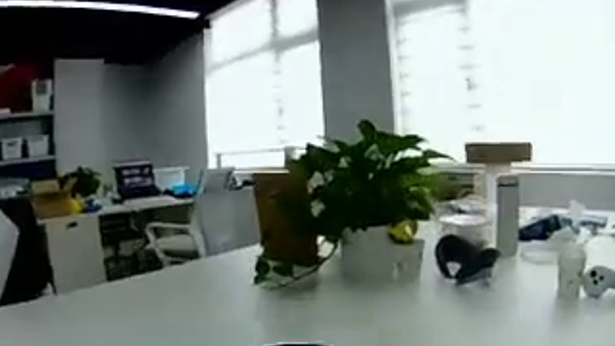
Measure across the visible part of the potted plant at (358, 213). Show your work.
Physical span ≈ 30.1 cm
Endpoints: (293, 195), (413, 230)
Apparent span = √((413 − 293)² + (230 − 195)²) = 125 px
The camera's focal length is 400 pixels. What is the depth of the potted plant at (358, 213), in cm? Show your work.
Distance = focal length × physical span / apparent span = 400 × 30.1 / 125 = 96.3 cm
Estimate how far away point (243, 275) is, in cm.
102.2
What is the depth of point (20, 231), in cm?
90.6
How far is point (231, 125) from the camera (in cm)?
399.7
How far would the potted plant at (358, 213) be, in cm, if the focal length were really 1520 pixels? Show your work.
Distance = focal length × physical span / apparent span = 1520 × 30.1 / 125 = 366.0 cm
